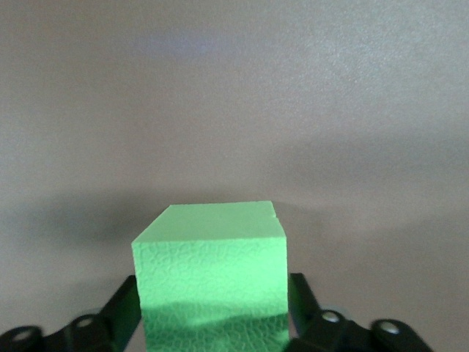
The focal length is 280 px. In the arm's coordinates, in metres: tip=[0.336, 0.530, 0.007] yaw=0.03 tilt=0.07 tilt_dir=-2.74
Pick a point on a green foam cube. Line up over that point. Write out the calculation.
Green foam cube: pixel (212, 281)
Where the gripper would land: (217, 280)
Offset right in the image ≈ 0.006 m
Offset up in the image ≈ 0.027 m
Image right, in the arm's axes = (cos(yaw), sin(yaw)) = (cos(0.03), sin(0.03)) = (1.000, 0.030)
Image up, in the arm's axes = (-sin(yaw), cos(yaw)) = (-0.030, 1.000)
Move = offset right × image right + offset up × image up = 0.006 × (1.000, 0.030) + 0.027 × (-0.030, 1.000) = (0.005, 0.027) m
Target = tip + move = (0.336, 0.530) + (0.005, 0.027) = (0.341, 0.557) m
Distance to move = √(0.005² + 0.027²) = 0.027 m
Lined up already (within 0.02 m)? 0.027 ≥ 0.02, so no
